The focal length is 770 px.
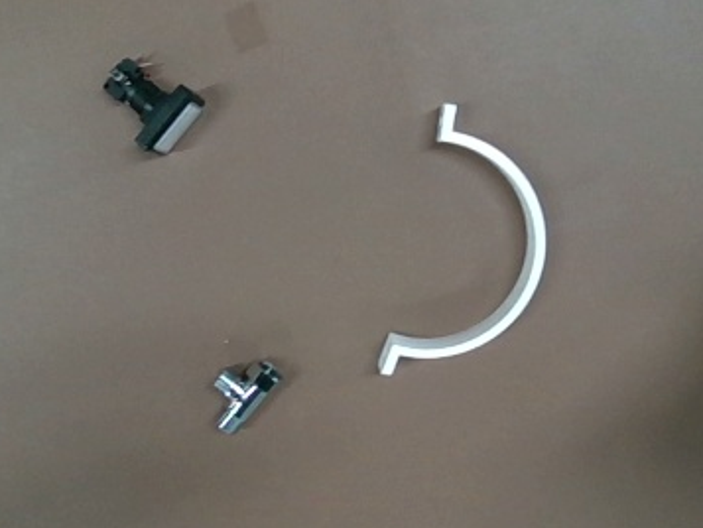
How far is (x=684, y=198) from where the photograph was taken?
1.815 feet

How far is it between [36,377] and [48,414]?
0.099 feet

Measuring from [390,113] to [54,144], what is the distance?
24.1 cm

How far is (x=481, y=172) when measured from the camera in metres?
0.546

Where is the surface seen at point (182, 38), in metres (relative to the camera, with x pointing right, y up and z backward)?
(-0.118, 0.157, -0.528)

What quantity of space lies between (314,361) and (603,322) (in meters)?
0.214

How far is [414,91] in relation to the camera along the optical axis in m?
0.538

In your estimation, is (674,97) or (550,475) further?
(550,475)

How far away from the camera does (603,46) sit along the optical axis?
536 mm

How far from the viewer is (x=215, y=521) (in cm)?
58.0

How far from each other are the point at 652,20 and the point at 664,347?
0.232 meters

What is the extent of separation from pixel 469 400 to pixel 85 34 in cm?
38.1

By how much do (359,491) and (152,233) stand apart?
24.8 centimetres

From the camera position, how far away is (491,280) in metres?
0.558

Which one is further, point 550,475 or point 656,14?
point 550,475

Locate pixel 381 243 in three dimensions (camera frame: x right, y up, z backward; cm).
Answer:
(2.0, 1.5, -55.2)

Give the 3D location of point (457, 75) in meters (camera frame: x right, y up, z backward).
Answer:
(0.073, 0.131, -0.537)

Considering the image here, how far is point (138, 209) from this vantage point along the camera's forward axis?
54.4 centimetres

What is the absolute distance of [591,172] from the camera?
54.9cm

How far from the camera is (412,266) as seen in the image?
0.555 meters
